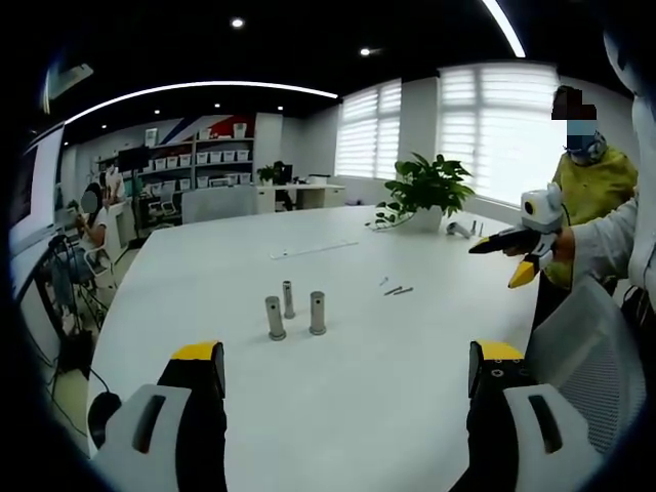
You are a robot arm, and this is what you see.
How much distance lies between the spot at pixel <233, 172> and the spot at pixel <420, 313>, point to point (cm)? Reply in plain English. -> As the crow flies, the spot at pixel <233, 172> to the spot at pixel <420, 313> is 519.9 cm.
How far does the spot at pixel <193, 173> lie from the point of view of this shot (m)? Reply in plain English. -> The spot at pixel <193, 173> is at a depth of 3.779 m.
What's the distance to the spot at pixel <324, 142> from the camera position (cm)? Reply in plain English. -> Along the camera's viewing axis, the spot at pixel <324, 142> is 444.1 cm out.
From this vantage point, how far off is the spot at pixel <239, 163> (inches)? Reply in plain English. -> The spot at pixel <239, 163> has a depth from the camera of 172.1 in.
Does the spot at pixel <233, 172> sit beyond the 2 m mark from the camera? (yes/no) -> yes
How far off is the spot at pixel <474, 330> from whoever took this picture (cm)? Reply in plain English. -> The spot at pixel <474, 330> appears at a camera distance of 30.7 cm.
